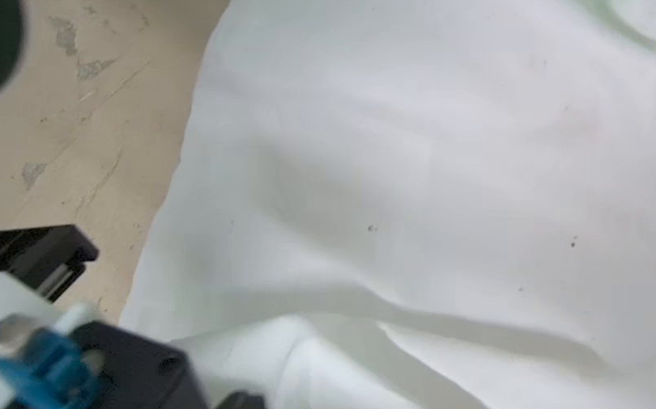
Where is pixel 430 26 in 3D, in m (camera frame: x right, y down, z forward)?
(0.062, -0.101, 0.318)

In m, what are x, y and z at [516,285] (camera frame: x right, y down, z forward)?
(0.093, 0.038, 0.262)

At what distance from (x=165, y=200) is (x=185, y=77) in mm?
78

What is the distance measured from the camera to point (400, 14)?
328 mm

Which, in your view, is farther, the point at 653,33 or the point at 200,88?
the point at 200,88

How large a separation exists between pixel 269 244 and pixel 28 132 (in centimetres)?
19.8

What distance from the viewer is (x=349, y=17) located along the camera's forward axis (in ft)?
1.121

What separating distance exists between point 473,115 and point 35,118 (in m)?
0.293

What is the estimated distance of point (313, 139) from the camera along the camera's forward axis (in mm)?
329

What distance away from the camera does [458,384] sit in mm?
263

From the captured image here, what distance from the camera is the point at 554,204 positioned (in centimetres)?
26.2

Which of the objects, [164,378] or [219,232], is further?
[219,232]

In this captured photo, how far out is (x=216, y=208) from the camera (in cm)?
34.0

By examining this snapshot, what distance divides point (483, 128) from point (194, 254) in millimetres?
171

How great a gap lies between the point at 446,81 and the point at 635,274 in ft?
0.465

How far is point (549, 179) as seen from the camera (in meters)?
0.266

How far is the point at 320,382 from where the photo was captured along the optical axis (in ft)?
0.876

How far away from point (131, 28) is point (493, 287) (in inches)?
11.72

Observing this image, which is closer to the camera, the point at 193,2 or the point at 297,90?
the point at 297,90

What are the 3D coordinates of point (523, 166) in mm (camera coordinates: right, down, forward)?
(103, -18, 273)

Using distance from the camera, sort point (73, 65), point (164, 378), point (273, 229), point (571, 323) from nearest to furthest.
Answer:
point (164, 378) < point (571, 323) < point (273, 229) < point (73, 65)

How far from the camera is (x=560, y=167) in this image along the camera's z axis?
26.5 cm

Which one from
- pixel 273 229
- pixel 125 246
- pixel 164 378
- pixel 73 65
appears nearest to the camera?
pixel 164 378
